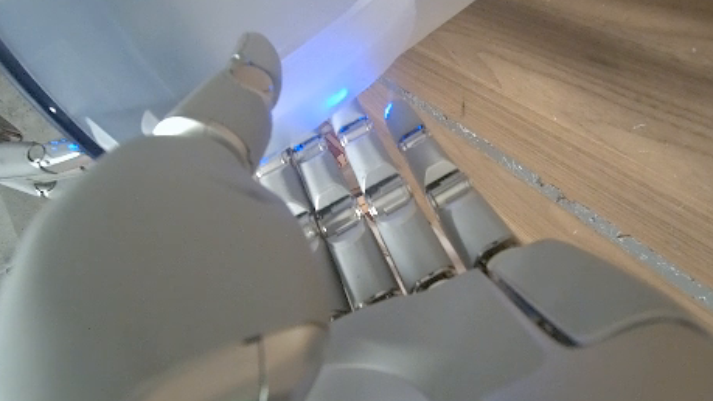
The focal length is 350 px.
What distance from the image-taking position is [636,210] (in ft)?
0.886

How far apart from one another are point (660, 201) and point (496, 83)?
16.3 cm

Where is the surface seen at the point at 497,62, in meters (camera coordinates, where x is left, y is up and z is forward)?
(-0.131, 0.116, 0.320)

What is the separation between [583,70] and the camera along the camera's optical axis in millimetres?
251

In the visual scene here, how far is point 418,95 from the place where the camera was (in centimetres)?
47.4

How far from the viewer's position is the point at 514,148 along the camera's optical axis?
35.8 cm

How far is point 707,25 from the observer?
17.9cm

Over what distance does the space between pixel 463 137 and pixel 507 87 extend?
4.24 inches

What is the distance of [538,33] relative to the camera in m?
0.269

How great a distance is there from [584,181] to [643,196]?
4.8 cm

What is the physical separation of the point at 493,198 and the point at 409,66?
7.50 inches

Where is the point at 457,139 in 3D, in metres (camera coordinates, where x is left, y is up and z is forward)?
(-0.131, 0.072, 0.444)

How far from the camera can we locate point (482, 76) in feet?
1.142

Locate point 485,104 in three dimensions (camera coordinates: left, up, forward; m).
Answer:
(-0.137, 0.092, 0.365)

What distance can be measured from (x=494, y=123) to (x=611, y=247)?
15.6cm

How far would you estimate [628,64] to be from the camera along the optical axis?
22.2cm

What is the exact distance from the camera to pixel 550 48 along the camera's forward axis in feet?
0.872

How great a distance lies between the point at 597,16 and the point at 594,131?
0.080 metres
